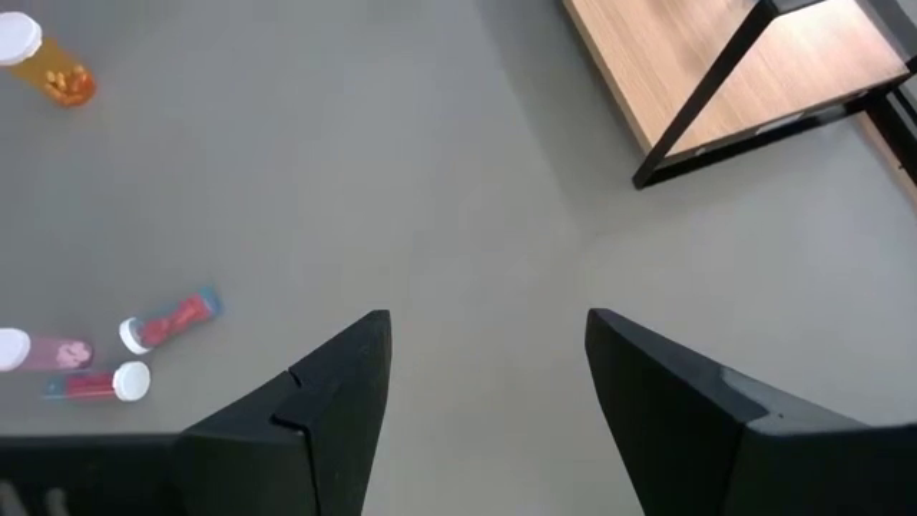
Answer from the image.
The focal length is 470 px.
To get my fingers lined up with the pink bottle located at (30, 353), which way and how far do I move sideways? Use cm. Just about 28.5cm to the left.
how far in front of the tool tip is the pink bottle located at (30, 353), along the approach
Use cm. 16.1cm more.
